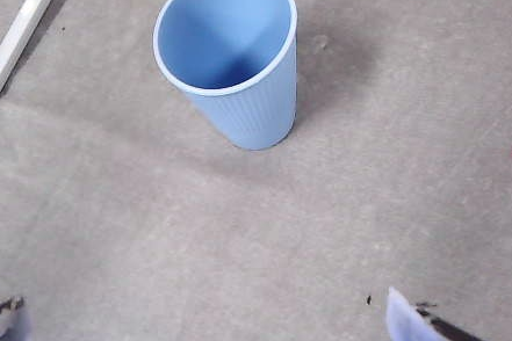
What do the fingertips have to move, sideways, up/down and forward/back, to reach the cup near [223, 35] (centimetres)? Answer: Approximately 0.7 cm right, 5.5 cm up and 25.6 cm forward.
